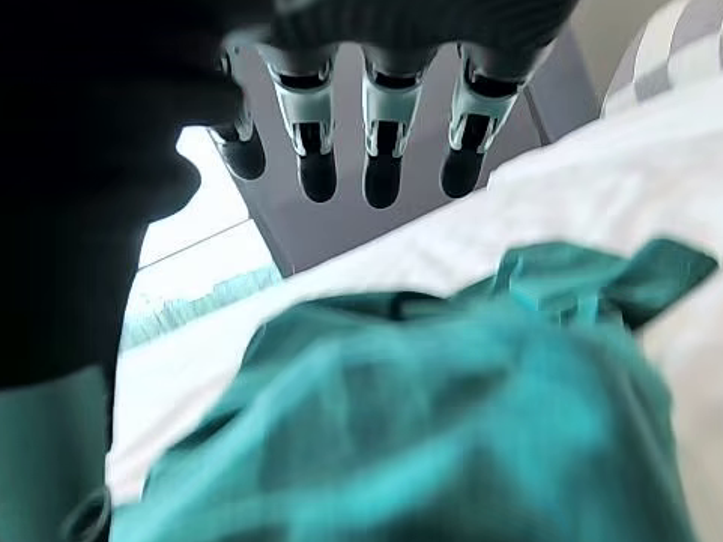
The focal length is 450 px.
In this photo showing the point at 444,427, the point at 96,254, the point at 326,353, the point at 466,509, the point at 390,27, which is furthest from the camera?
the point at 326,353

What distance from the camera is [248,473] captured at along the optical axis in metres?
0.13

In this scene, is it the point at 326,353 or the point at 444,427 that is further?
the point at 326,353

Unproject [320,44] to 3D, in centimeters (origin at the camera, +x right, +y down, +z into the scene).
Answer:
(-0.7, -3.8, 8.0)

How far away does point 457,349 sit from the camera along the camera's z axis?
160mm

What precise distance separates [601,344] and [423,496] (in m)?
0.08

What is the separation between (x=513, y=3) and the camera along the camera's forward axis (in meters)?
0.08

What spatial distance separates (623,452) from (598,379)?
0.081 ft

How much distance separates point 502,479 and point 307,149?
12.1 centimetres

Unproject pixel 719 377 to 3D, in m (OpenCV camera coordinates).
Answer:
(0.125, 0.038, 0.159)

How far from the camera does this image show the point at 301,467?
0.13m

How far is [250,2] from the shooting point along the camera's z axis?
5.7cm

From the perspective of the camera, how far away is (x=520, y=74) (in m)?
0.11

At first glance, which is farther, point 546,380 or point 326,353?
point 326,353

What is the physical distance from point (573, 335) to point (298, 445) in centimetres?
9.6

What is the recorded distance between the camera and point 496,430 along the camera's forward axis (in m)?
0.12

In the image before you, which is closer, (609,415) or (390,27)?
(390,27)

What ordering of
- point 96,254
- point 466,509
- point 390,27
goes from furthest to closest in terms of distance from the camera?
point 466,509
point 390,27
point 96,254

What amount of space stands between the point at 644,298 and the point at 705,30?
33.23 inches

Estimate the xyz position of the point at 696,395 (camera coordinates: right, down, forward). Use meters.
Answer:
(0.116, 0.043, 0.156)

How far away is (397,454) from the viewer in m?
0.12

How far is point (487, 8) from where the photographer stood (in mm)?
76

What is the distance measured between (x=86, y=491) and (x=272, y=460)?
0.07 metres
